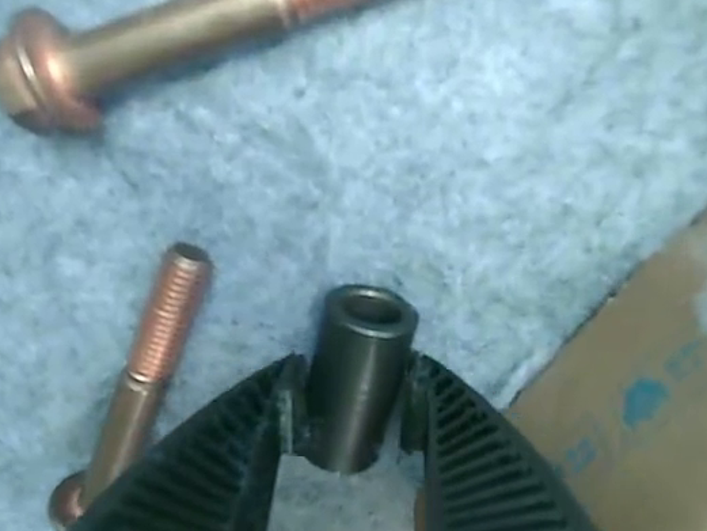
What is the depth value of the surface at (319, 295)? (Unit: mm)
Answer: 122 mm
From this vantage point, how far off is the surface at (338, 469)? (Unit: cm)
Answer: 12 cm
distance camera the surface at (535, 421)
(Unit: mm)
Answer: 119 mm
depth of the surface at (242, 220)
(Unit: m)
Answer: 0.12 m
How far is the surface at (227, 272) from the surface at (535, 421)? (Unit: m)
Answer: 0.07 m
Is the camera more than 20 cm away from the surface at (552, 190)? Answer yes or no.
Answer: No
